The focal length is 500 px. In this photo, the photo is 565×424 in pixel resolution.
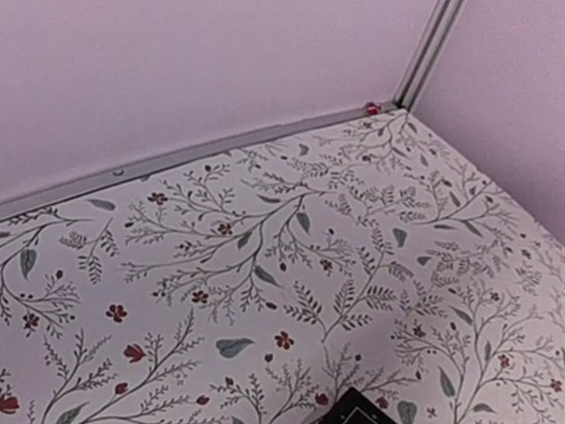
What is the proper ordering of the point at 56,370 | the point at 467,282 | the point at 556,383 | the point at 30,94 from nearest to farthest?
the point at 56,370, the point at 30,94, the point at 556,383, the point at 467,282

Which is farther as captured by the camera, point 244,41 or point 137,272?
point 244,41

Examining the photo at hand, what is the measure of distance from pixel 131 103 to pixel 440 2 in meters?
0.545

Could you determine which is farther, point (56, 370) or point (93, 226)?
point (93, 226)

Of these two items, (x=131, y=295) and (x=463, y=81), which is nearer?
(x=131, y=295)

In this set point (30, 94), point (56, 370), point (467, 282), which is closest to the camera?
point (56, 370)

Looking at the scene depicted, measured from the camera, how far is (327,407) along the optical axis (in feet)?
1.246

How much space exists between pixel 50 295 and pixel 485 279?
1.542 ft

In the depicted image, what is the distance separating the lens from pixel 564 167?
0.702 metres

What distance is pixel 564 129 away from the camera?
68.7 cm

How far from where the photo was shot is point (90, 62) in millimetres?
424

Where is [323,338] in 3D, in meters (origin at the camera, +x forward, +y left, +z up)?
(0.430, -0.037, -0.111)

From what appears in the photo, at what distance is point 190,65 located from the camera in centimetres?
51.3

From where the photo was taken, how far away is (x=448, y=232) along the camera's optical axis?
60.3 cm

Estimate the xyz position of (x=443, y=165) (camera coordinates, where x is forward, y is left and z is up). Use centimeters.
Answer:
(72.7, -24.3, 7.3)

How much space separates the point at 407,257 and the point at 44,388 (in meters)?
0.392

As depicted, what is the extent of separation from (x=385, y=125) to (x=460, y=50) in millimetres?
200

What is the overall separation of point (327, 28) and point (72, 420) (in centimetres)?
54.0

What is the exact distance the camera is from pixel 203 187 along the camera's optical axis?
0.530 meters

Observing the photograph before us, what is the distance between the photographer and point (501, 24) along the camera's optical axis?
2.346ft

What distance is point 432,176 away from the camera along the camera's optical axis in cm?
69.0

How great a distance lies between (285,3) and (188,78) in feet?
0.468

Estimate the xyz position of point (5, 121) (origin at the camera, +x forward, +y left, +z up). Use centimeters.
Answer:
(39.8, 24.7, 8.6)
